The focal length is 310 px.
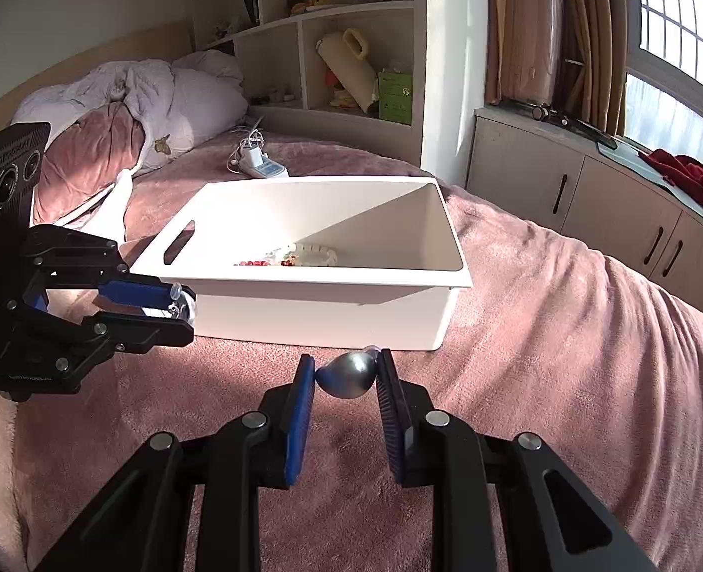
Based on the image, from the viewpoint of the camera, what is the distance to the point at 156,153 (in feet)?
2.282

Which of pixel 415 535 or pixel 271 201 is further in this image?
pixel 271 201

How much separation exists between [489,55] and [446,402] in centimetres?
99.0

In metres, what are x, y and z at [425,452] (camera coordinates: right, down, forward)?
(0.020, 0.044, 0.072)

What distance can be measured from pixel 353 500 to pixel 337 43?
2.978 feet

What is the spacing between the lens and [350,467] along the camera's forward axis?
199 millimetres

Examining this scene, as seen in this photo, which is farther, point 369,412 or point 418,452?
point 369,412

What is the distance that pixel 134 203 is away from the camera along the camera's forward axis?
0.570 metres

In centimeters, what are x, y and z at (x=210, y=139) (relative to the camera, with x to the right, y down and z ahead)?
(-44.4, -46.3, 82.3)

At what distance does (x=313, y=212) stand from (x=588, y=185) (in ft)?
2.636

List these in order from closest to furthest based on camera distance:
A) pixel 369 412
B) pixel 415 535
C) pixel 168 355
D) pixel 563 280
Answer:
1. pixel 415 535
2. pixel 369 412
3. pixel 168 355
4. pixel 563 280

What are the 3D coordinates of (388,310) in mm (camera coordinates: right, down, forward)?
(29, 19, 241)

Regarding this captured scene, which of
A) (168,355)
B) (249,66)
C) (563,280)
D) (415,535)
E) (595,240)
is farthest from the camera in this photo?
(249,66)

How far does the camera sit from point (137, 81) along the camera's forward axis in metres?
0.605

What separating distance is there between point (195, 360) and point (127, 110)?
0.800 metres

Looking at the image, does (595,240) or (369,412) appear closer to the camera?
(369,412)

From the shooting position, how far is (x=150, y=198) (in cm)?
58.2

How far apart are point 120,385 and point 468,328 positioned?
356 millimetres

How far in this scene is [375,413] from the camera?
9.03 inches

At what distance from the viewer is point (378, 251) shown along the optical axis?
39.1cm

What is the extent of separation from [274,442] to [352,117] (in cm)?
77.7

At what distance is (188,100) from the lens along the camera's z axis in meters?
0.716

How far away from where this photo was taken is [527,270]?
34.3 cm
